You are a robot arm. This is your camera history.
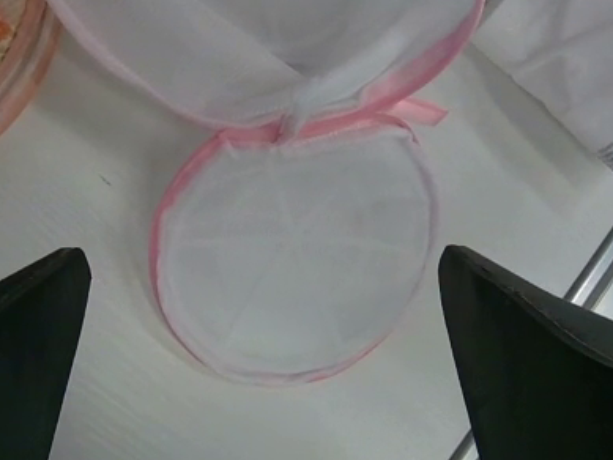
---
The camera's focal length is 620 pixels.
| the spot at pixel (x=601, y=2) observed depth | 32.5 centimeters |
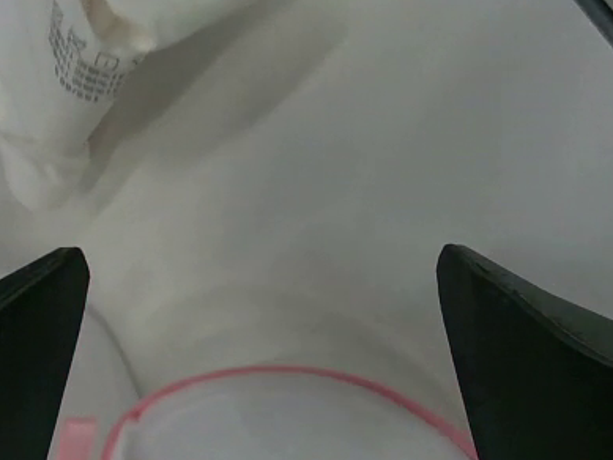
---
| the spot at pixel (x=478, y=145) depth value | 17.1 centimeters |
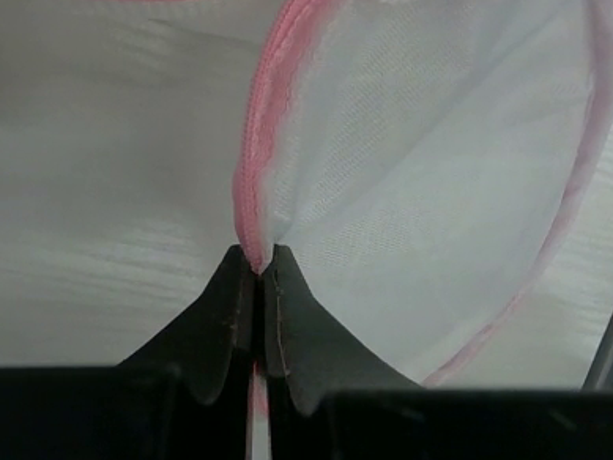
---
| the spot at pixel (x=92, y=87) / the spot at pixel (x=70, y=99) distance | 0.7 centimeters |
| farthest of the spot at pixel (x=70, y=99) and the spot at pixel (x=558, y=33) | the spot at pixel (x=558, y=33) |
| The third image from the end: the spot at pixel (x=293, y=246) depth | 34.9 centimeters |
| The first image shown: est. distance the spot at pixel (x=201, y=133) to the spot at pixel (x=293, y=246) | 8.2 centimeters |
